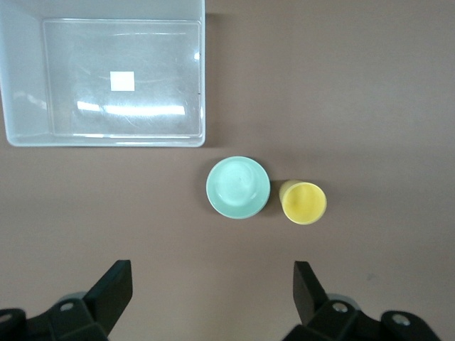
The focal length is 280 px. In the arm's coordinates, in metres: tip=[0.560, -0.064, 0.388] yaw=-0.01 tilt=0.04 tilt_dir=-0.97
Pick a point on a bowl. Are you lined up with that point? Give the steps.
Bowl: at (237, 187)
Where the gripper would land: (220, 181)
Offset right in the image: about 0.035 m
Offset up in the image: about -0.014 m
Image right, in the arm's axes = (cos(yaw), sin(yaw)) = (cos(-0.01), sin(-0.01)) = (1.000, -0.010)
Image up, in the arm's axes = (-sin(yaw), cos(yaw)) = (0.010, 1.000)
Move = offset right * image right + offset up * image up = 0.035 * (1.000, -0.010) + (-0.014) * (0.010, 1.000) = (0.035, -0.014) m
New position = tip + move = (0.560, -0.064) + (0.035, -0.014) = (0.595, -0.078) m
Length of the move = sqrt(0.035^2 + (-0.014)^2) = 0.038 m
Lined up (within 0.02 m)? 0.038 >= 0.02, so no
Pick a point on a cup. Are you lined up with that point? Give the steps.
Cup: at (304, 201)
Where the gripper would land: (220, 181)
Offset right in the image: about 0.159 m
Offset up in the image: about -0.036 m
Image right, in the arm's axes = (cos(yaw), sin(yaw)) = (cos(-0.01), sin(-0.01)) = (1.000, -0.010)
Image up, in the arm's axes = (-sin(yaw), cos(yaw)) = (0.010, 1.000)
Move = offset right * image right + offset up * image up = 0.159 * (1.000, -0.010) + (-0.036) * (0.010, 1.000) = (0.159, -0.038) m
New position = tip + move = (0.560, -0.064) + (0.159, -0.038) = (0.719, -0.102) m
Length of the move = sqrt(0.159^2 + (-0.038)^2) = 0.163 m
Lined up (within 0.02 m)? 0.163 >= 0.02, so no
